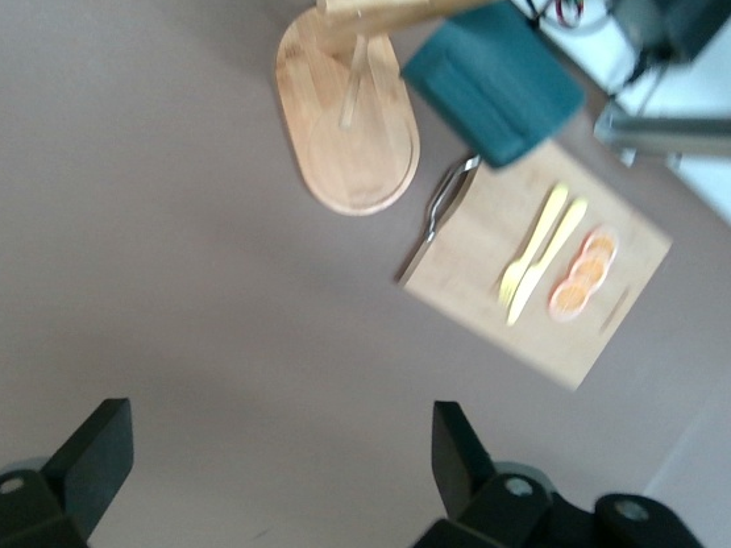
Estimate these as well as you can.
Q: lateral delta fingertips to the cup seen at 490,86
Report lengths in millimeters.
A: Right by 114 mm.
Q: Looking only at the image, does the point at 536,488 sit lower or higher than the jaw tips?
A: Lower.
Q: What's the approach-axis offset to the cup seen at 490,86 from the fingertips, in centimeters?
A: 14.9 cm.
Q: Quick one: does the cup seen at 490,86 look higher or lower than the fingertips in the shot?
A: Higher.
